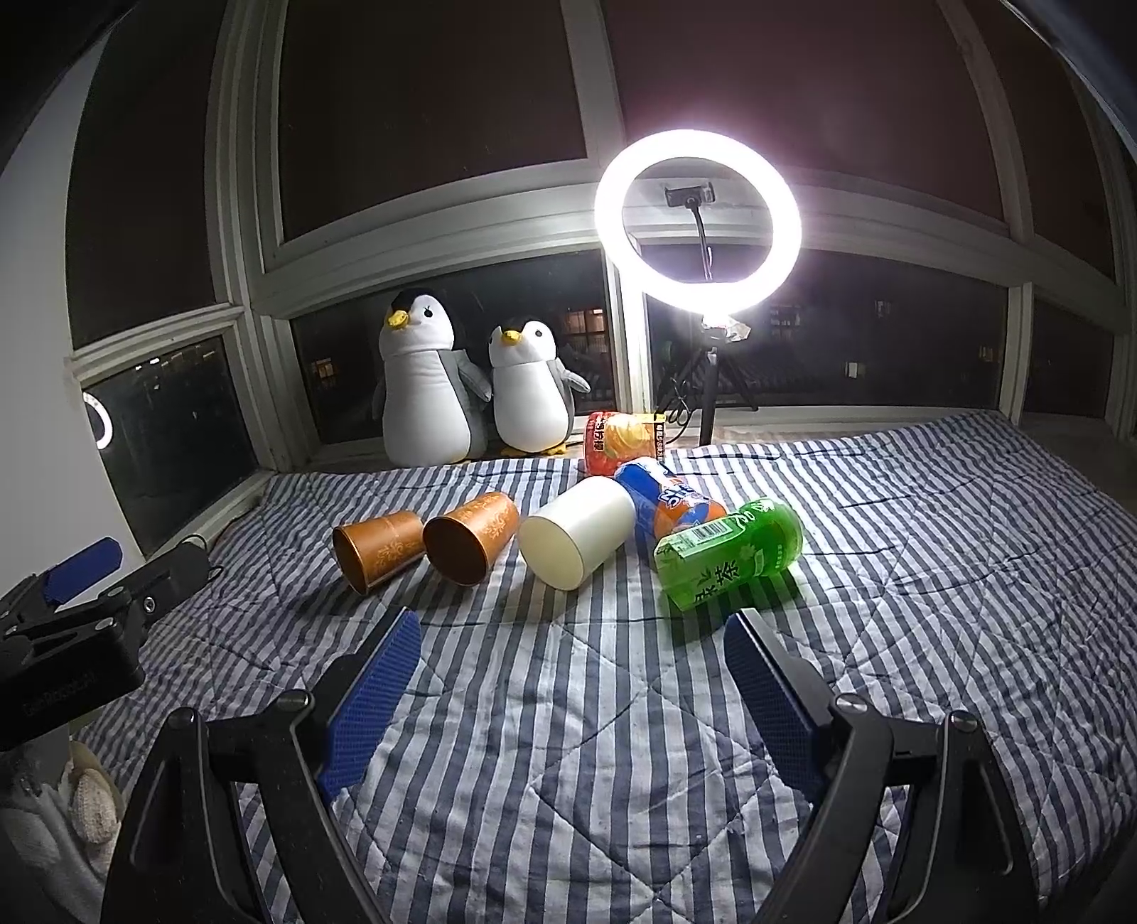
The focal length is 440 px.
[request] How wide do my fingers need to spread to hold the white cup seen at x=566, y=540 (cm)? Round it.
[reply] 7
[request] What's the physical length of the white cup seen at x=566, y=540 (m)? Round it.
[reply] 0.11
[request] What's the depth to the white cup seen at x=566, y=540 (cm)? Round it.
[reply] 35
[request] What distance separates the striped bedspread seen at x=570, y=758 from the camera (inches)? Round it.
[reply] 9
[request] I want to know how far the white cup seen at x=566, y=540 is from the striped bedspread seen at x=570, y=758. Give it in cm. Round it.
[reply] 17
